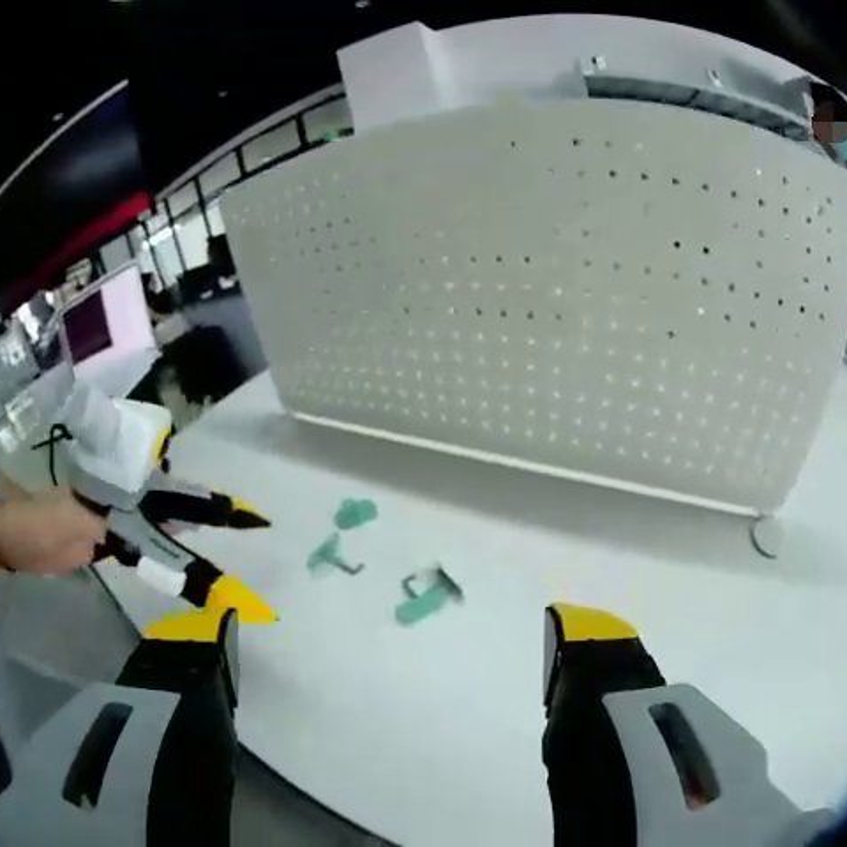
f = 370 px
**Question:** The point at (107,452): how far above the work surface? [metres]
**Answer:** around 0.204 meters

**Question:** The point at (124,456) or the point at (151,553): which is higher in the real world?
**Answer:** the point at (124,456)

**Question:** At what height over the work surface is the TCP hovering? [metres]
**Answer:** around 0.168 meters

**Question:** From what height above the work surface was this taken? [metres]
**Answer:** around 0.287 meters

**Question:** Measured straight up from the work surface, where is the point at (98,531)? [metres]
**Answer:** around 0.159 meters

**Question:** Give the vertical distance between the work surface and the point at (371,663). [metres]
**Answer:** around 0.000 meters

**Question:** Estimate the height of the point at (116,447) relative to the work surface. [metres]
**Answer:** around 0.203 meters

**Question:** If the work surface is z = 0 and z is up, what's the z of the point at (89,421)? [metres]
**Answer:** around 0.228 meters

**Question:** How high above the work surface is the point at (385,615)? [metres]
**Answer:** around 0.000 meters

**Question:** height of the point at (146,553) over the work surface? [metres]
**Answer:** around 0.140 meters

